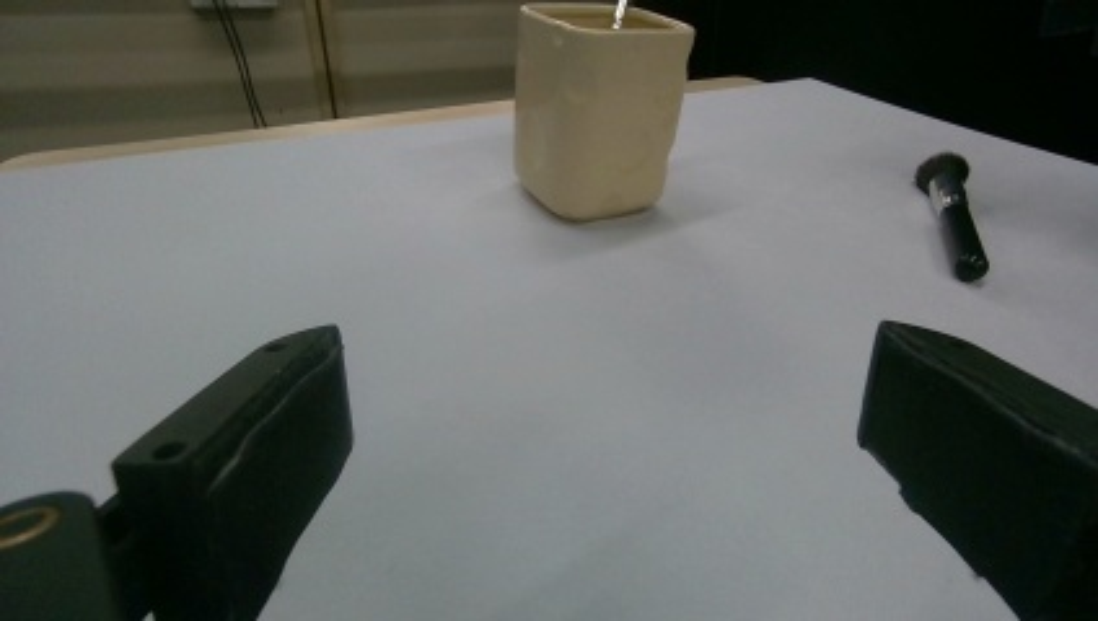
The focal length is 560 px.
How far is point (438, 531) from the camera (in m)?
0.174
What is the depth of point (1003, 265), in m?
0.340
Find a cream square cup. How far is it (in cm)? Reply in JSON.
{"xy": [599, 76], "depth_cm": 28.6}
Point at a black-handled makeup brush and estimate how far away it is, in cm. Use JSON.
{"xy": [943, 172], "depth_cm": 40.8}
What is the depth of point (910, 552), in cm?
17.9
